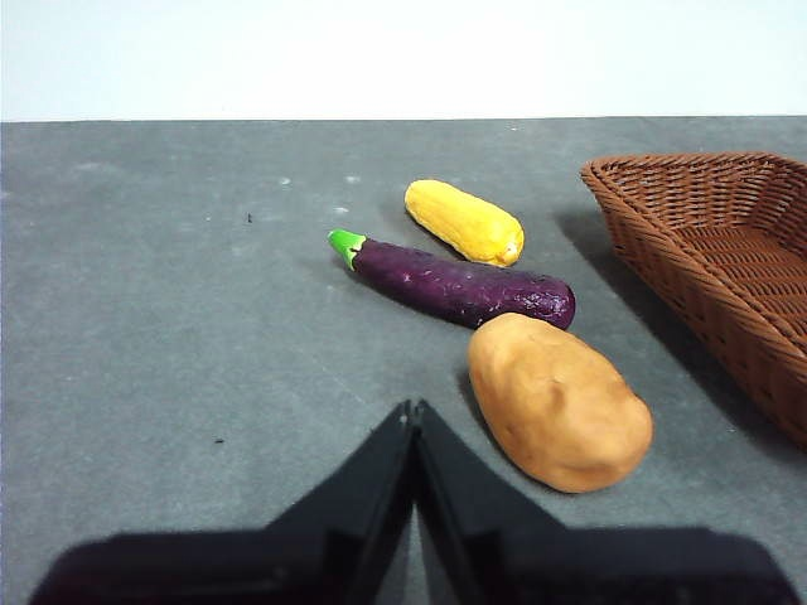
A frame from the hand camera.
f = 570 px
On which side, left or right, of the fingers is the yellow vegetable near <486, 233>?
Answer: right
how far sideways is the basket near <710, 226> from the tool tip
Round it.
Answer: right: 0.25 m
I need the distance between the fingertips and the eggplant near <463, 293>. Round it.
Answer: 0.22 m
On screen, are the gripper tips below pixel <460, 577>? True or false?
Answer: false
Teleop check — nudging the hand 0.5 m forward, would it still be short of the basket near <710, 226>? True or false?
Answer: false
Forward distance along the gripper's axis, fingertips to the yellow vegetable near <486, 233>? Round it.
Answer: 0.28 m
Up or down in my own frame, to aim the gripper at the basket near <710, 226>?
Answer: down
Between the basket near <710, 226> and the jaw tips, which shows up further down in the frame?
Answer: the jaw tips
